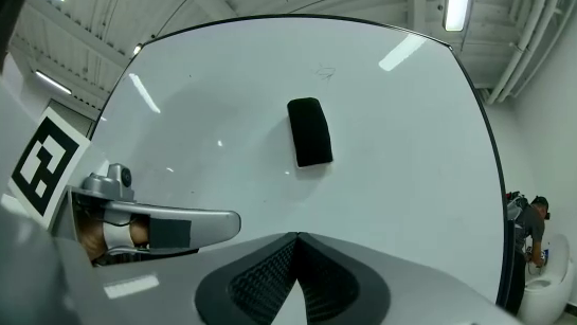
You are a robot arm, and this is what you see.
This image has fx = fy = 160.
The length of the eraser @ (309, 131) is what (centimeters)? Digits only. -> 10.8
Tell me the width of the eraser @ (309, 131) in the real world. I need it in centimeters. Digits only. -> 5.4
